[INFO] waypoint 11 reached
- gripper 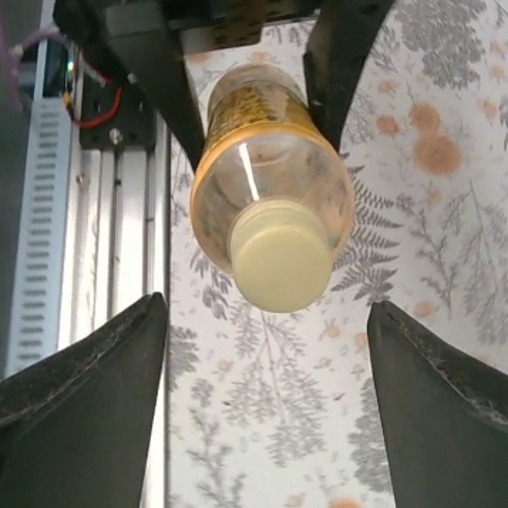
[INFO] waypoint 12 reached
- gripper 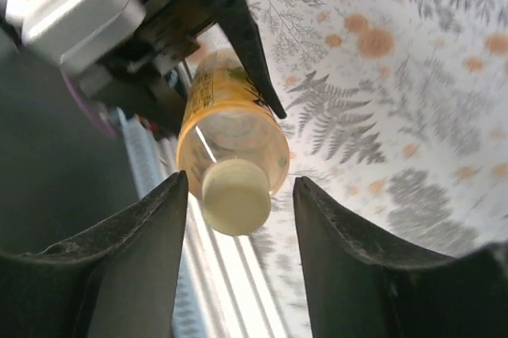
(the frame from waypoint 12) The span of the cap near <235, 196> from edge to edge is 2.9cm.
